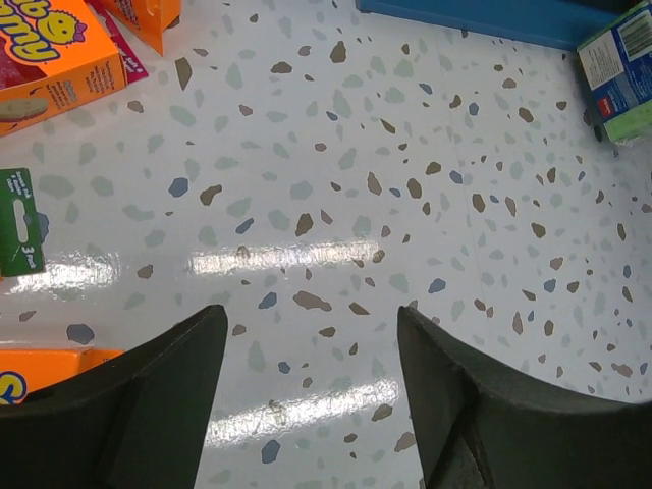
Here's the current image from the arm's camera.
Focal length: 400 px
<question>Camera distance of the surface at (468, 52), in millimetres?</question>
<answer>Approximately 410 millimetres.</answer>
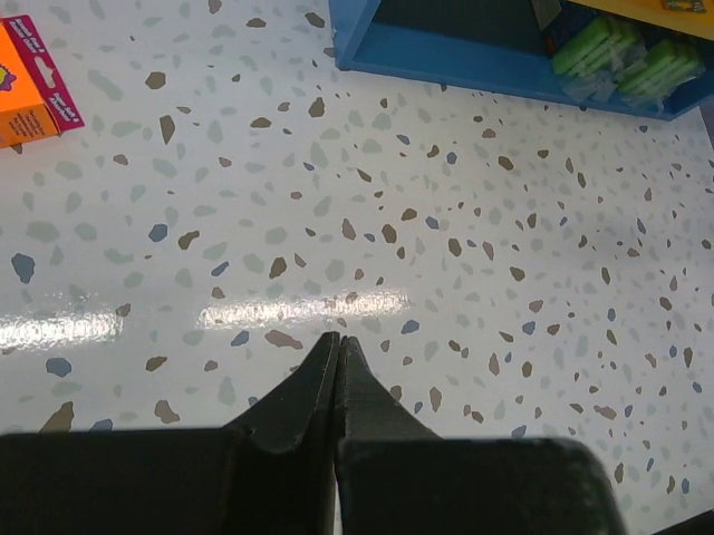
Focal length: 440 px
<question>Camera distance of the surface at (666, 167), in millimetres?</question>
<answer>Approximately 593 millimetres.</answer>
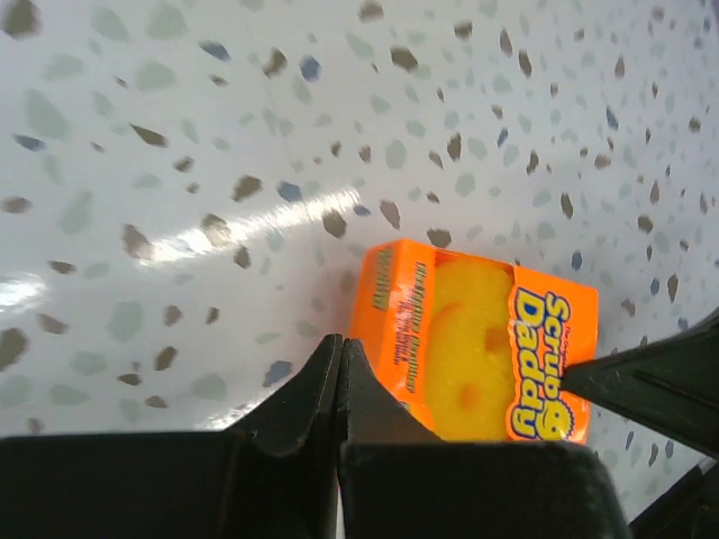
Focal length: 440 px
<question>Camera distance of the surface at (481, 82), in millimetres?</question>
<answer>Approximately 330 millimetres.</answer>
